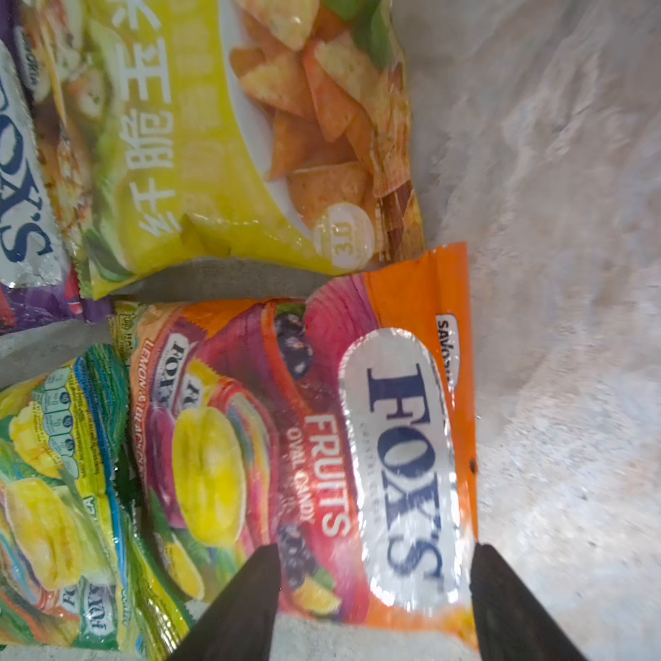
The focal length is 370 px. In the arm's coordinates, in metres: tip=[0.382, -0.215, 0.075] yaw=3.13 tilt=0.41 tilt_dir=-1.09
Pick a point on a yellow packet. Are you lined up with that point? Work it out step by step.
Yellow packet: pixel (226, 115)
Going straight down, the gripper lands at: (383, 528)
Offset right in the picture ≈ -0.048 m
Offset up in the picture ≈ 0.113 m
Picture right, in the arm's axes = (cos(yaw), sin(yaw)) = (cos(3.13), sin(3.13)) = (-1.000, 0.012)
Picture up, in the arm's axes = (-sin(yaw), cos(yaw)) = (-0.012, -1.000)
Move = offset right × picture right + offset up × picture up = -0.048 × (-1.000, 0.012) + 0.113 × (-0.012, -1.000) = (0.047, -0.114) m
Goal = tip + move = (0.382, -0.215) + (0.047, -0.114) = (0.429, -0.329) m
Distance to move = √(0.047² + (-0.114)²) = 0.123 m
Lined up (within 0.02 m)? 0.123 ≥ 0.02, so no
